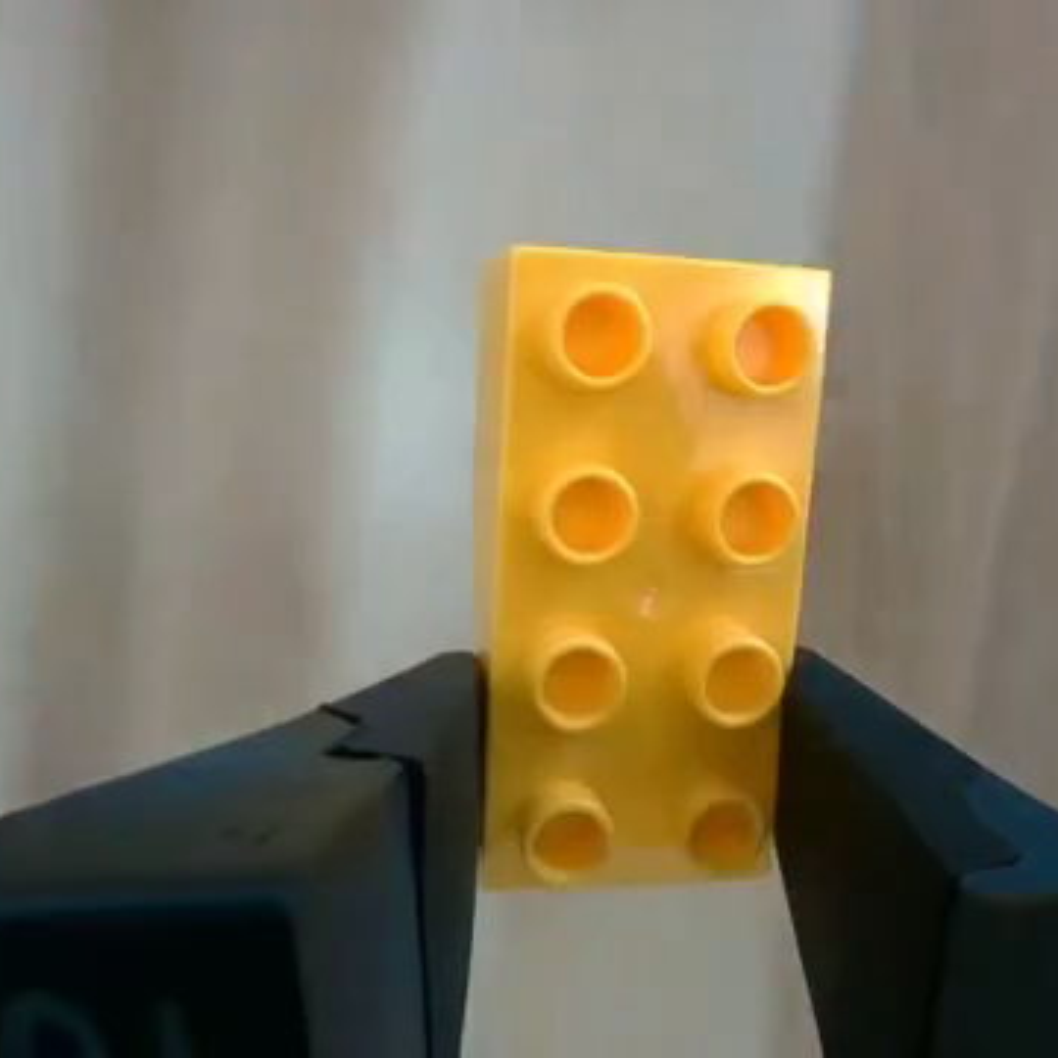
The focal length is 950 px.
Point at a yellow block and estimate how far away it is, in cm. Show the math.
Pixel: (648, 351)
Edges: (609, 883), (660, 256)
Size in pixels = sqrt((660 - 609)^2 + (883 - 256)^2) = 629 px
True size ≈ 6.0 cm
Distance from the camera = focal length * true size / size in pixels = 950 * 6.0 / 629 = 9.1 cm
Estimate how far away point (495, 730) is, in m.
0.092
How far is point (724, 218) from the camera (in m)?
0.178
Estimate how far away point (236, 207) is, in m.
0.191
